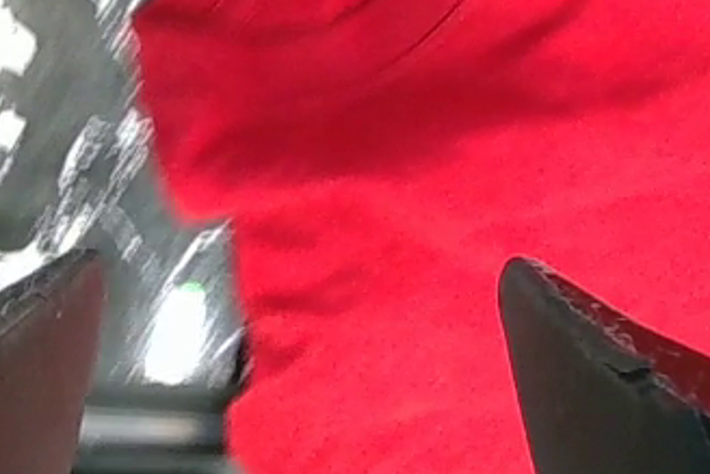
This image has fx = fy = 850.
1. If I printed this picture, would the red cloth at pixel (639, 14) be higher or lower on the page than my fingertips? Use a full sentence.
In the picture, the red cloth at pixel (639, 14) appears higher than the fingertips.
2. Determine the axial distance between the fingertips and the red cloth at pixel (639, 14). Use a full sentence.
The along-axis distance from the fingertips to the red cloth works out to 130 mm.
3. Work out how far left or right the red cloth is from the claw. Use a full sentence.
The left/right gap between the gripper fingers and the red cloth measures 106 mm to the right.
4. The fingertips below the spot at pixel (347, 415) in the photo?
No.
